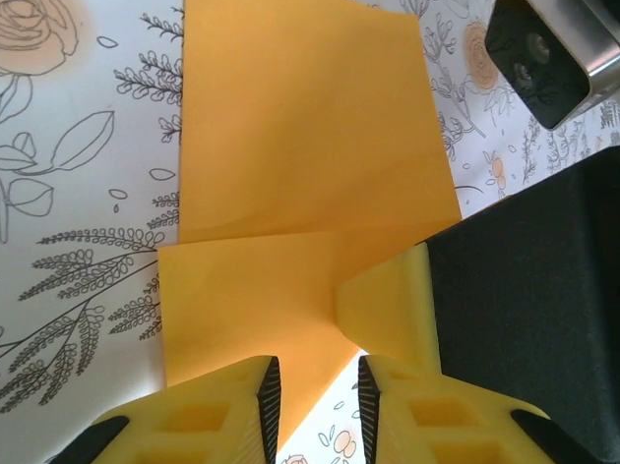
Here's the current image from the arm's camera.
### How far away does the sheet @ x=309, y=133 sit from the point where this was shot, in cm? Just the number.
14.2

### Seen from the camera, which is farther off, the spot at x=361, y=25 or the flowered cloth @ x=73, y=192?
spot at x=361, y=25

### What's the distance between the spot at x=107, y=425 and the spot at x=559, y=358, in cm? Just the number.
7.9

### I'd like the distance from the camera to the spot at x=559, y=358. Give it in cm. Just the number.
6.9

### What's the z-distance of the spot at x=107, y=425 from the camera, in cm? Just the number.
6.2

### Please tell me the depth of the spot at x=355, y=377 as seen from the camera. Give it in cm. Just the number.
15.6

